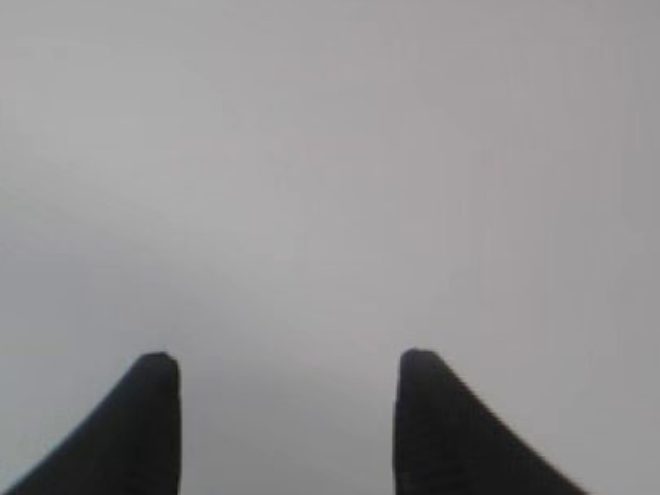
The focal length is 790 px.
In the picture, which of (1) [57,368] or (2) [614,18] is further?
(2) [614,18]

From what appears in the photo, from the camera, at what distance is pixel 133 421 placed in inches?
3.74

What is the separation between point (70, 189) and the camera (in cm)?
26.3

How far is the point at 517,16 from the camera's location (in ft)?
0.980

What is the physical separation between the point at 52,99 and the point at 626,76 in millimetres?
213

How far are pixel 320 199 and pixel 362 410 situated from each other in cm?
7.7

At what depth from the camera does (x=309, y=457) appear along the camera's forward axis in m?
0.285

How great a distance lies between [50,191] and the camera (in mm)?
262

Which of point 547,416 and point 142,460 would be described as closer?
point 142,460

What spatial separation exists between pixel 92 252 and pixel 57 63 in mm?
65

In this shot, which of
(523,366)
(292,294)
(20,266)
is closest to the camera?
(20,266)

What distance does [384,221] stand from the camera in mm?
289

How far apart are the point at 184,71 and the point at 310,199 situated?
0.063 metres

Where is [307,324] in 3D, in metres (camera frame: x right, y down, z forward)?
(-0.008, 0.027, 0.283)

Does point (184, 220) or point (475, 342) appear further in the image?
point (475, 342)

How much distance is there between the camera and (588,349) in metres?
0.309

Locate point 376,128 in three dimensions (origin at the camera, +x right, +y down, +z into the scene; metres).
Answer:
(0.017, -0.043, 0.288)

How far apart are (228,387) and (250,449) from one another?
0.075ft

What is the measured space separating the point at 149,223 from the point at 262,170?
44 mm

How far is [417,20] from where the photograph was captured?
0.951ft

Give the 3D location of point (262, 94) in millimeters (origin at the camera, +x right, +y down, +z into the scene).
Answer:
(-24, -54, 277)

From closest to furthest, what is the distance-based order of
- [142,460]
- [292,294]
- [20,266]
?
[142,460] → [20,266] → [292,294]

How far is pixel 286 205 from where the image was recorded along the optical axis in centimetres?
28.1
